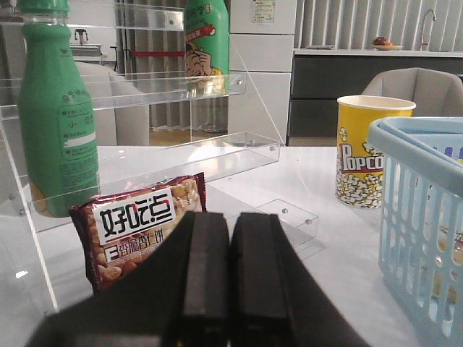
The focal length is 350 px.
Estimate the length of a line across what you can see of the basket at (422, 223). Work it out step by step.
Actual size ≈ 22.2 cm
Opposite edges: (415, 118), (415, 326)
Size in the image = 326 - 118 = 208 px
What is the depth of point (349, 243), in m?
0.500
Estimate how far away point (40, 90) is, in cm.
31.4
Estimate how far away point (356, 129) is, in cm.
56.3
